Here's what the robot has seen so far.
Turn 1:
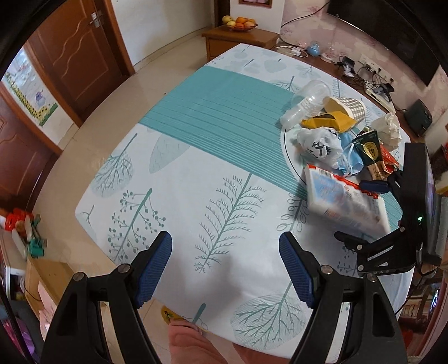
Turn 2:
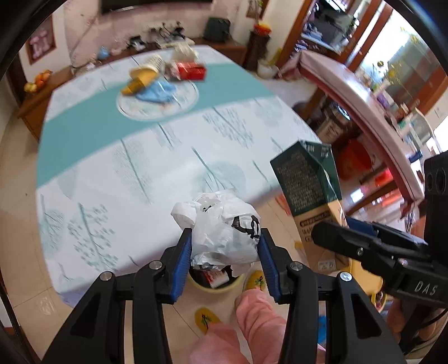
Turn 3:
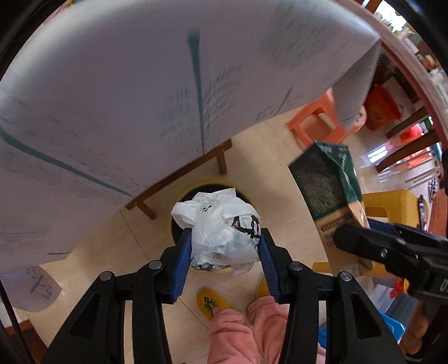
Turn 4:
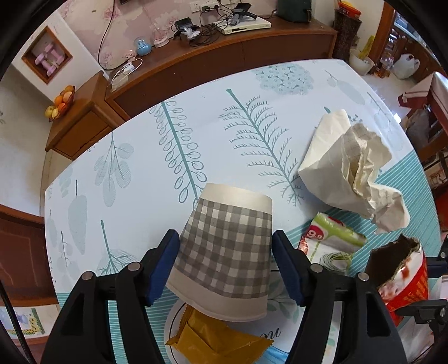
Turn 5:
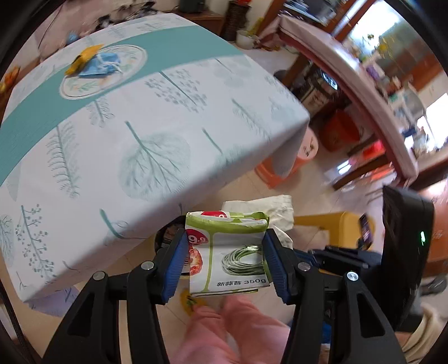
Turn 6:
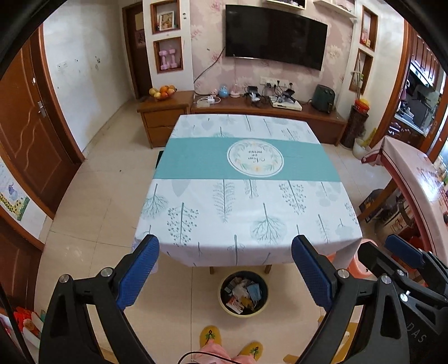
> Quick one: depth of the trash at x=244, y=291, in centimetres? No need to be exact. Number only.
75
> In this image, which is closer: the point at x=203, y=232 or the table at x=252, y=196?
point at x=203, y=232
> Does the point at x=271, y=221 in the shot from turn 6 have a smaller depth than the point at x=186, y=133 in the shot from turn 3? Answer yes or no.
no
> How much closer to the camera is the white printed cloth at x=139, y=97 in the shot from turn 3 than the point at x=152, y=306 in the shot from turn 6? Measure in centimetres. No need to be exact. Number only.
73
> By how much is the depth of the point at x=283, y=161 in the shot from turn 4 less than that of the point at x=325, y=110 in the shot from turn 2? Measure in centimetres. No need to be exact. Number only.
105
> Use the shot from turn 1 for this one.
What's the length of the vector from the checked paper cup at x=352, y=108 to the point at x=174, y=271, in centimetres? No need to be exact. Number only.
41
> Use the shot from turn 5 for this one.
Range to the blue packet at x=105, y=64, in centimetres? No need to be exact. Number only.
20
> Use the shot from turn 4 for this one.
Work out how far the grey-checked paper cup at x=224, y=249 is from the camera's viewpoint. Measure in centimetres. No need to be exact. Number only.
10
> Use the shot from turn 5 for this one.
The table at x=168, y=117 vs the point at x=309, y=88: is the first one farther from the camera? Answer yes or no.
no
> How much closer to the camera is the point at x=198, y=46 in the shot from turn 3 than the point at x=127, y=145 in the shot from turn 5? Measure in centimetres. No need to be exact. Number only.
14
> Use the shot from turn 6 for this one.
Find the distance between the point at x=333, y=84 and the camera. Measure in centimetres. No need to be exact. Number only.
155
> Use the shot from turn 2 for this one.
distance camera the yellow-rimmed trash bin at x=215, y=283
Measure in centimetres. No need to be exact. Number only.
61
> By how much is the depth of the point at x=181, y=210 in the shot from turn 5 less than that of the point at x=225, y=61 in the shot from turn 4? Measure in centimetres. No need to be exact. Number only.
58
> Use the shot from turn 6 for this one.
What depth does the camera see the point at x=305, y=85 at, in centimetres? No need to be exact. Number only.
163
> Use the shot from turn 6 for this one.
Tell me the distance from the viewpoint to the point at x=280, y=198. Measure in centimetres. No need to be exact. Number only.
49
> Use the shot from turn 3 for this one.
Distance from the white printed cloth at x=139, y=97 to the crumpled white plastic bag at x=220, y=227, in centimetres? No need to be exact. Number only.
9
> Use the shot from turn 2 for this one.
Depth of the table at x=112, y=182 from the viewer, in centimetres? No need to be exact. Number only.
24
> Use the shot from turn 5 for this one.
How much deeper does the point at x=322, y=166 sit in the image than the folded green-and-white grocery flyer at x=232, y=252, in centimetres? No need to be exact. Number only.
110
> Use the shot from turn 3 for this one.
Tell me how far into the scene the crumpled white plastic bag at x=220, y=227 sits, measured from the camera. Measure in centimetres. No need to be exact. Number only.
11
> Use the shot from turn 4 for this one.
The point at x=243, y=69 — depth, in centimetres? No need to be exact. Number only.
95
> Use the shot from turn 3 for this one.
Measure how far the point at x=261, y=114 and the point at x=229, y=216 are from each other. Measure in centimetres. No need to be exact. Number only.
11
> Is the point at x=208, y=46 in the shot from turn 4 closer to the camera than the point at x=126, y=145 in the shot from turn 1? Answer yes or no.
no
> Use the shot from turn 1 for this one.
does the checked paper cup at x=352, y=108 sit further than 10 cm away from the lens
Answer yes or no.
yes
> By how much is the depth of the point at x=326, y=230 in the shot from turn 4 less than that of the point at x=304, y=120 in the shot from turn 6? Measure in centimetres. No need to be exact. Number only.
148
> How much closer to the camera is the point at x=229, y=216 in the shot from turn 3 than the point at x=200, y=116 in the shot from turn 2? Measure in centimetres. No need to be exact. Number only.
23
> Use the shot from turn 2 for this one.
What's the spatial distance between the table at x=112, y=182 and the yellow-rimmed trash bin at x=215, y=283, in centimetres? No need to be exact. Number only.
55
